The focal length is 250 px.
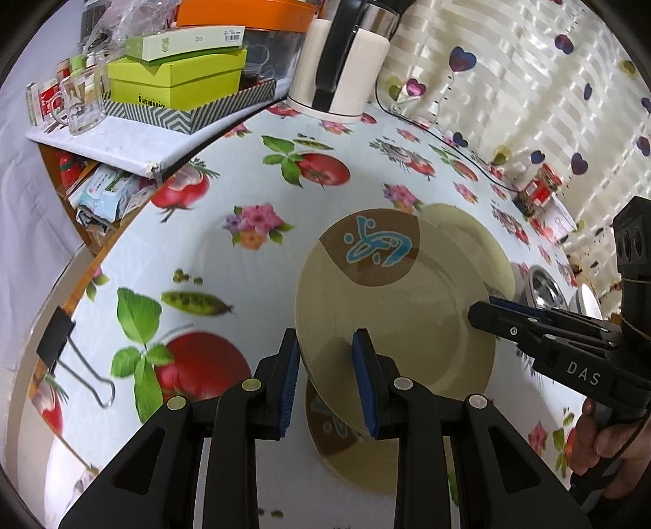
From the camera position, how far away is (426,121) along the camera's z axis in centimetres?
49.9

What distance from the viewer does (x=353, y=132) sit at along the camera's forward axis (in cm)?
36.3

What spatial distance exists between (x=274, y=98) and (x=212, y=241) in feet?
1.252

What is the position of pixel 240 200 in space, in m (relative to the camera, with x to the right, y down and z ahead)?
(-0.079, -0.069, 0.221)

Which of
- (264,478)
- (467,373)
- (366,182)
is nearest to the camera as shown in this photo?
(264,478)

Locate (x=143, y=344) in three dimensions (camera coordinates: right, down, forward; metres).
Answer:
(-0.123, 0.049, 0.134)

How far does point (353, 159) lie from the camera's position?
12.21 inches

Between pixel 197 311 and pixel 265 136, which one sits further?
pixel 265 136

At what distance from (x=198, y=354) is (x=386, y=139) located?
0.423 meters

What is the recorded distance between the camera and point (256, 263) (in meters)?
0.191

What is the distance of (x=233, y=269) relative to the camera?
0.183 m

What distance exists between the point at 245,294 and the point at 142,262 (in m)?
0.093

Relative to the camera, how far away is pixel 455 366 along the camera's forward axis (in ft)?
0.477

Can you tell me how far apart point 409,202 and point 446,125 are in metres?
0.390

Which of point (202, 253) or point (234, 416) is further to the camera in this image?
point (202, 253)

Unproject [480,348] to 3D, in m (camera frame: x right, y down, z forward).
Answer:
(0.112, 0.054, 0.148)

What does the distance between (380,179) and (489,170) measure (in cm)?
44.2

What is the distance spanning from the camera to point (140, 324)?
14.0cm

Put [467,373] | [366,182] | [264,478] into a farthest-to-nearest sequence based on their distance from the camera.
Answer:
[366,182] > [467,373] > [264,478]

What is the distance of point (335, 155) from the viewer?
0.304 m

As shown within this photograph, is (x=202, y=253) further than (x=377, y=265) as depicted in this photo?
Yes

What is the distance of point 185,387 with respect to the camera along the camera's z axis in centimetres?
13.0

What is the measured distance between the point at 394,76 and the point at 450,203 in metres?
0.338
